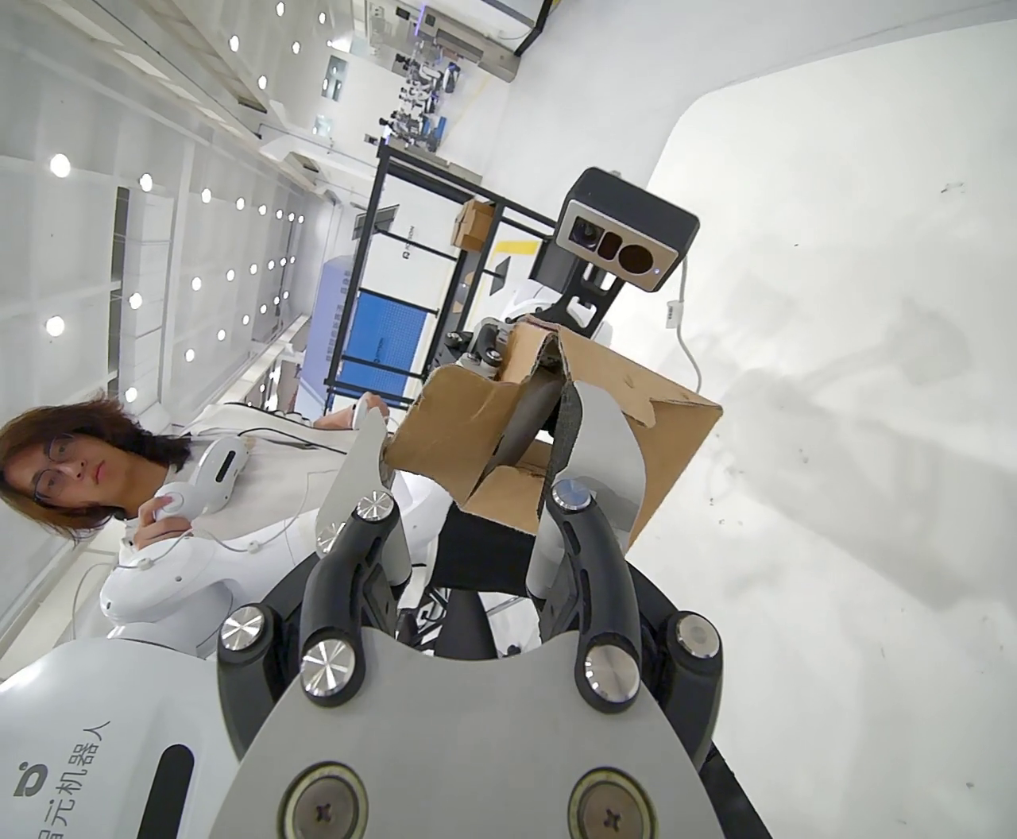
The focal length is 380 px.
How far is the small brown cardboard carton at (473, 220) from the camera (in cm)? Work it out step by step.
True size ~ 18.6 cm
Edge pixels: (464, 249), (480, 201)
Size in pixels = sqrt((480 - 464)**2 + (249 - 201)**2) = 51 px
Distance from the camera = focal length * true size / size in pixels = 380 * 18.6 / 51 = 138.6 cm
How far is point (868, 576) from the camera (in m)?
0.240
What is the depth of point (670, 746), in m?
0.049
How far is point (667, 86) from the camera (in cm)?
163.2
